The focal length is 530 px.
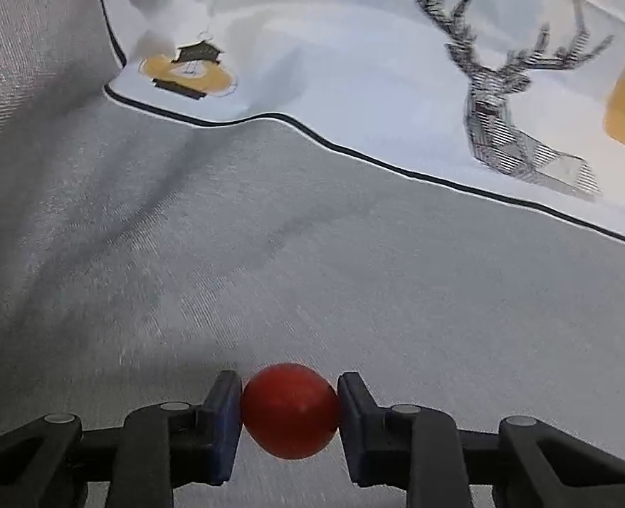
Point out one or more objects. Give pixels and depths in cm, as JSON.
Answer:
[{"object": "small round red fruit", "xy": [290, 411], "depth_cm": 14.0}, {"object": "white printed cloth", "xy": [379, 16], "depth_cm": 39.4}]

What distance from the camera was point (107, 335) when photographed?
0.722 feet

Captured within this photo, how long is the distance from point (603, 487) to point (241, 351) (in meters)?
0.187

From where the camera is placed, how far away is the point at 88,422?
0.198 meters

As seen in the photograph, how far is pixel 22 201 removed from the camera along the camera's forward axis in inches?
8.64

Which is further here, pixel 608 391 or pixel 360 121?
pixel 360 121

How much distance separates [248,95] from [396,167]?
4.15 inches

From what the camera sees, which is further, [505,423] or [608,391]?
[608,391]

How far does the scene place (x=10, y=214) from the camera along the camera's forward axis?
206 mm

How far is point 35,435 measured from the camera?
8.3 cm

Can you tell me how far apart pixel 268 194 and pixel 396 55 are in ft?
0.620

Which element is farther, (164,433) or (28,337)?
(28,337)

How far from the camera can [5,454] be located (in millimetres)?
76

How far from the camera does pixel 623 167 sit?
0.421m

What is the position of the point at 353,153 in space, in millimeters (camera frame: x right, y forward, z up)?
(26, 325, 62)

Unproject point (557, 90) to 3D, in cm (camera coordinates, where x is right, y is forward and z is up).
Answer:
(22.0, 42.3, 14.6)

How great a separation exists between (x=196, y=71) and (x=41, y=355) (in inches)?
8.44

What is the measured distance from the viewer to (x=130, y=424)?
0.304 feet
